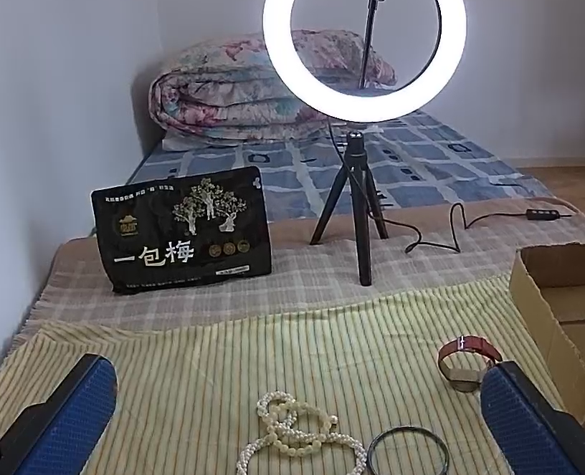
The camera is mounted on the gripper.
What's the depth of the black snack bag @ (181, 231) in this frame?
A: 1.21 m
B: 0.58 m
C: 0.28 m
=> B
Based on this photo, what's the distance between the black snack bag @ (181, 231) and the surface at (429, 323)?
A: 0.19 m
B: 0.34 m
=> B
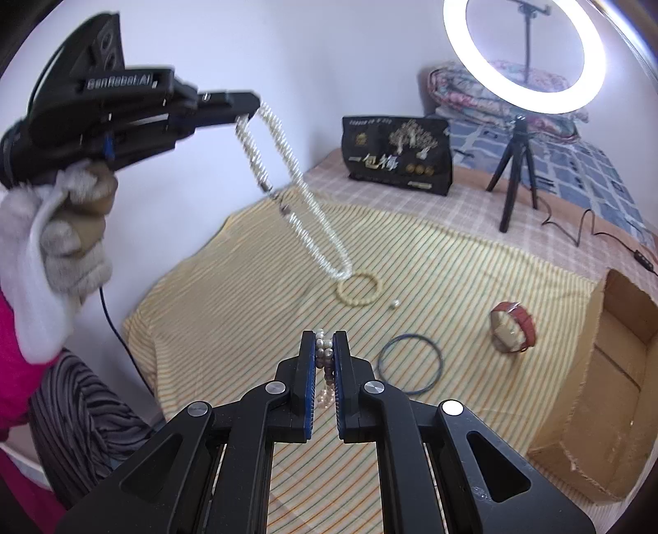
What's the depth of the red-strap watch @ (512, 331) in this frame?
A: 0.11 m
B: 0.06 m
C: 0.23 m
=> C
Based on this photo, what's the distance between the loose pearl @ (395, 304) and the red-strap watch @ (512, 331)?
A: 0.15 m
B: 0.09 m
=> A
